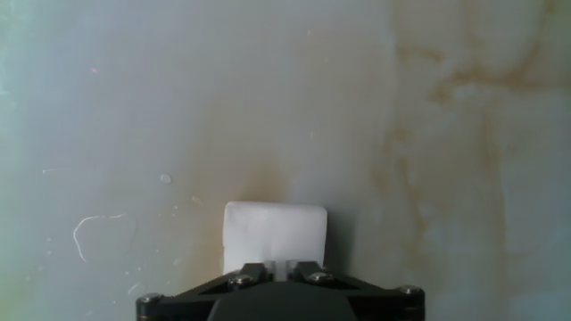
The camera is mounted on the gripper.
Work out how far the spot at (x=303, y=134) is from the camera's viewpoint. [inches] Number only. 11.5
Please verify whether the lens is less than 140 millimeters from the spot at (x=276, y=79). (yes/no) No.
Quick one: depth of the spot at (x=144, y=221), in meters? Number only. 0.288
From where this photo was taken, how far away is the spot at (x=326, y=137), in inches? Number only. 11.6
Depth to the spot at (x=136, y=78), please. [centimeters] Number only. 28.7
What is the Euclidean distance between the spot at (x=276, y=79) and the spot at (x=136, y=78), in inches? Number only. 3.9
